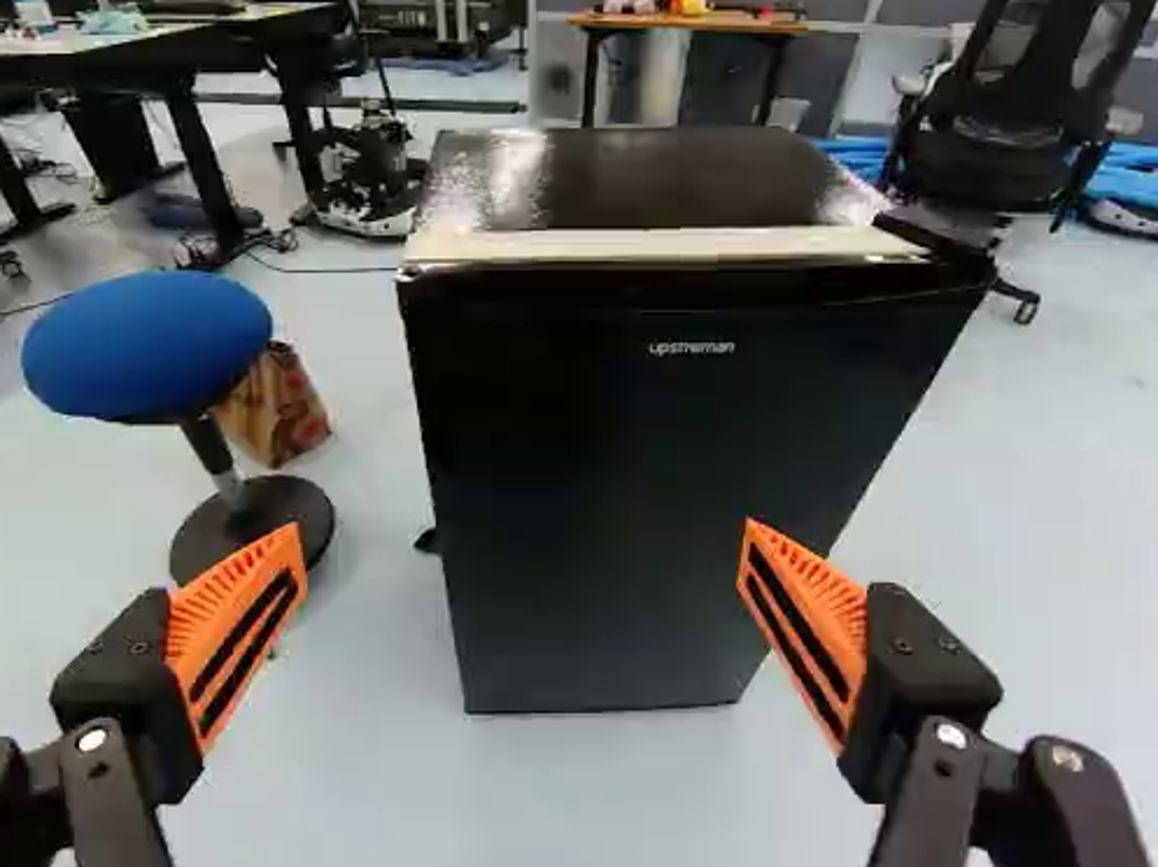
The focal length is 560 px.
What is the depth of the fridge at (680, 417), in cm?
50.4
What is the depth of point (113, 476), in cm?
130.5
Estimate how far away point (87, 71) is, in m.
1.366
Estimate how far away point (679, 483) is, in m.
0.552
